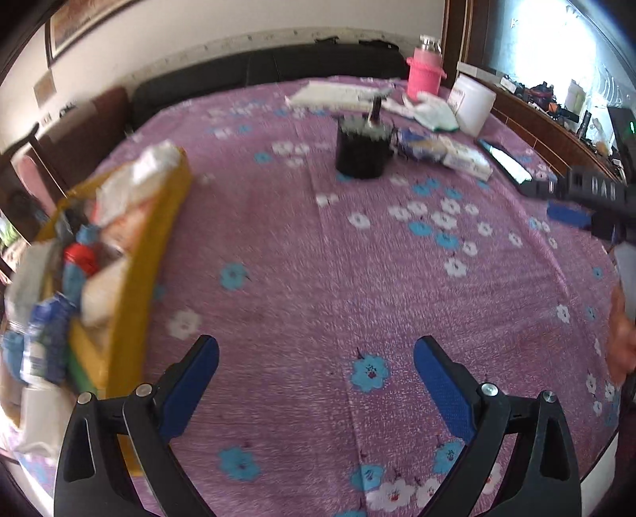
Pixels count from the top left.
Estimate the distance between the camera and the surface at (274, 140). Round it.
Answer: around 0.30 metres
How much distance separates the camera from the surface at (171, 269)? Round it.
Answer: around 0.18 metres
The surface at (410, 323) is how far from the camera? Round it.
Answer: around 0.15 metres
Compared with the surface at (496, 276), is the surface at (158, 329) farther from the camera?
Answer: no
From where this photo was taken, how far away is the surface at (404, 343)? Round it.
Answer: around 0.14 metres
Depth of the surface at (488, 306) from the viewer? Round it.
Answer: around 0.15 metres
